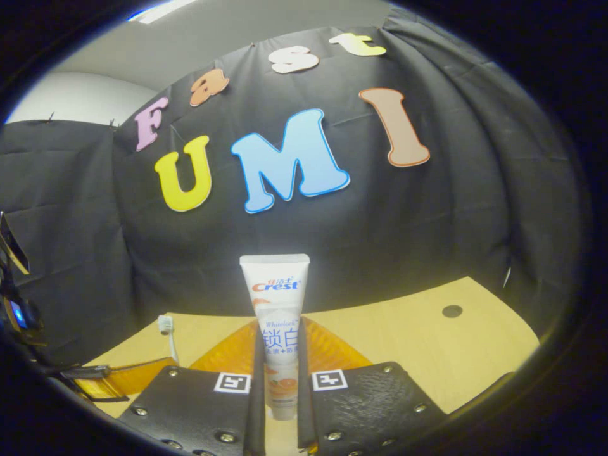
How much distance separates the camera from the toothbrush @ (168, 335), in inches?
Approximately 17.0in
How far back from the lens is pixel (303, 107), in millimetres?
Approximately 565mm
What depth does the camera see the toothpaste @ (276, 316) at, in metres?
Approximately 0.120m
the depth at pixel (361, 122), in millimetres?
Approximately 527mm
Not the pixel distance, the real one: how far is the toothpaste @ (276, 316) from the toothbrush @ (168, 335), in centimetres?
Approximately 58.0cm
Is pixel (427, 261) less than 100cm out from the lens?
Yes
